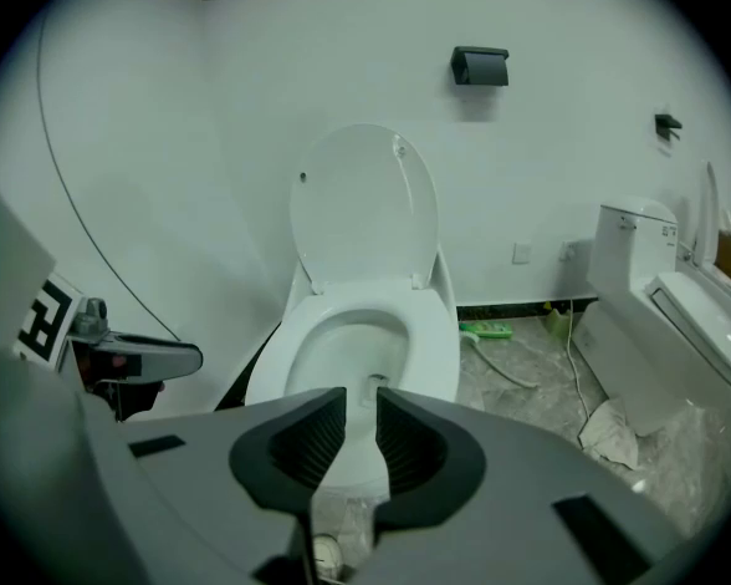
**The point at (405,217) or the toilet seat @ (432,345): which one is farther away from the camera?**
I think the point at (405,217).

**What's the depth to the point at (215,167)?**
The point at (215,167) sits about 65 centimeters away.

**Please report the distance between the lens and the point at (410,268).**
It's 44 centimeters away.

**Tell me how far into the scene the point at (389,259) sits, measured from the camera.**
Close to 45 centimeters.

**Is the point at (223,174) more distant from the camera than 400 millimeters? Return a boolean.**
true

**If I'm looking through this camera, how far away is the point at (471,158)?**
Roughly 53 centimeters.

